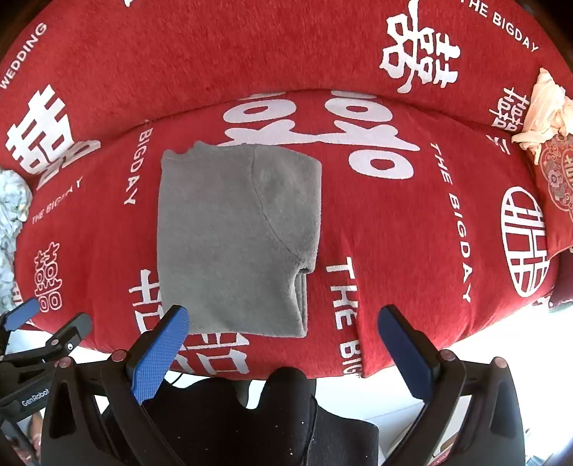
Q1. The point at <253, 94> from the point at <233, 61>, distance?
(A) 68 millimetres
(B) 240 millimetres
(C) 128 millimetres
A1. (C)

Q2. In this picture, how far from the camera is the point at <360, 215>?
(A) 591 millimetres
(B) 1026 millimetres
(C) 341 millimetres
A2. (C)

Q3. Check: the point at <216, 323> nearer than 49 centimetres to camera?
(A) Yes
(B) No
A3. (A)

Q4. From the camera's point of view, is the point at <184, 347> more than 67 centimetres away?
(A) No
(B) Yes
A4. (A)

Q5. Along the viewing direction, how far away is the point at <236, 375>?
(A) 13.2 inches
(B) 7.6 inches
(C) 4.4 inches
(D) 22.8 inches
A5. (A)

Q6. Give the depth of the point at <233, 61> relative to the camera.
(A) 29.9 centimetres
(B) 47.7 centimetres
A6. (A)

